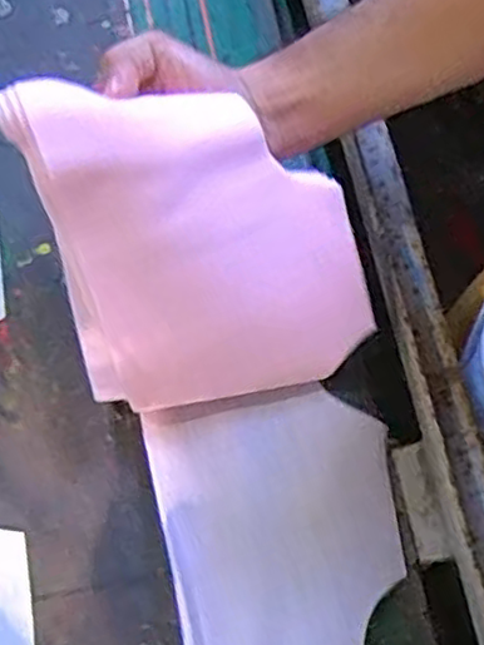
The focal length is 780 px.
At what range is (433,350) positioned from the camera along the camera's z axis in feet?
1.812

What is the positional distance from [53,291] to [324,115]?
0.768ft

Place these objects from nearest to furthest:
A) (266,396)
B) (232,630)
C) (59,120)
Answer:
(59,120) → (232,630) → (266,396)

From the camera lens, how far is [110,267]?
0.463 m

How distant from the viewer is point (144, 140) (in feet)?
1.444

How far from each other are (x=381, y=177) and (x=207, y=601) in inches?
13.34

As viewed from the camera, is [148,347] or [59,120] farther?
[148,347]

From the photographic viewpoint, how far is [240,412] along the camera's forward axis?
529 mm

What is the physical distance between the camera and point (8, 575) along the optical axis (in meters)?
0.501

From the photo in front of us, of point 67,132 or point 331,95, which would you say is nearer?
point 67,132

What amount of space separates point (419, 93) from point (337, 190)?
8.4 centimetres

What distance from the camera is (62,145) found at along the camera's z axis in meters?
0.426

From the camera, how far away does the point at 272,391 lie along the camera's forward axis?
533mm

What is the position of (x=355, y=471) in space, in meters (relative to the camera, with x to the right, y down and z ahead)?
(0.075, 0.099, 0.510)

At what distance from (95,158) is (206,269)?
0.302 ft

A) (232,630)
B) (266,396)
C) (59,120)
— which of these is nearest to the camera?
(59,120)

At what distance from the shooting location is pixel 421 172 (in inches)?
27.83

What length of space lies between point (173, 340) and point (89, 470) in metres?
0.114

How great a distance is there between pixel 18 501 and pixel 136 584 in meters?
0.097

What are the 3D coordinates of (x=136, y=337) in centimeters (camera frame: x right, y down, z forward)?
(-6.5, 0.9, 48.4)

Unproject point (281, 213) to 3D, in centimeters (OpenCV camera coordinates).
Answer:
(2.4, -6.6, 47.8)

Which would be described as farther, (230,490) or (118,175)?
(230,490)

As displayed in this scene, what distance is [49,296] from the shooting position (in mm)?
577
